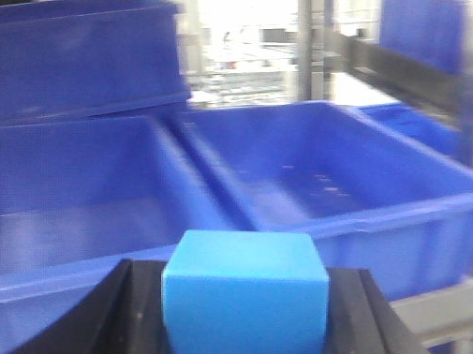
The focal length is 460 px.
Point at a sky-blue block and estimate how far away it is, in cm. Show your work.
Position in the image: (245, 293)
Endpoints: (165, 325), (324, 328)
Apparent span = sqrt((324 - 165)^2 + (328 - 325)^2) = 159 px
Physical span ≈ 3.4 cm
Distance = focal length * physical span / apparent span = 460 * 3.4 / 159 = 9.8 cm
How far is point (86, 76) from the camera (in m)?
0.821
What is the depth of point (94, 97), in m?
0.844
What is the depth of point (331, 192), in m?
0.921
